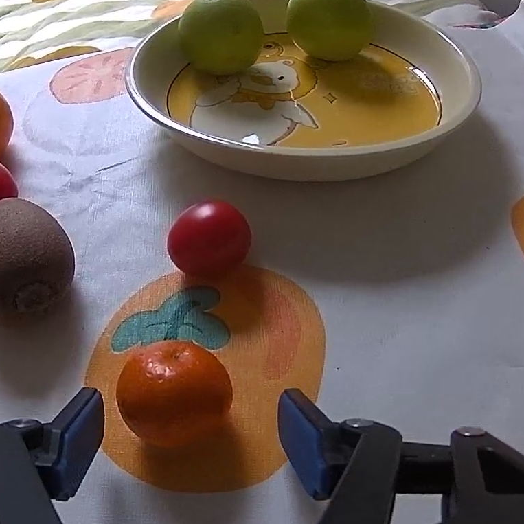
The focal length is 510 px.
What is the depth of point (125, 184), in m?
0.260
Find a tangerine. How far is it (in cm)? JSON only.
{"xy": [174, 393], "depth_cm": 15.1}
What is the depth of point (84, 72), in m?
0.349
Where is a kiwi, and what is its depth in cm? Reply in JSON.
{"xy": [17, 254], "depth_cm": 19.4}
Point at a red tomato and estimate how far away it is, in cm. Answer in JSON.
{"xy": [212, 235], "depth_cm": 20.0}
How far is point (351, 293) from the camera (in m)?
0.199
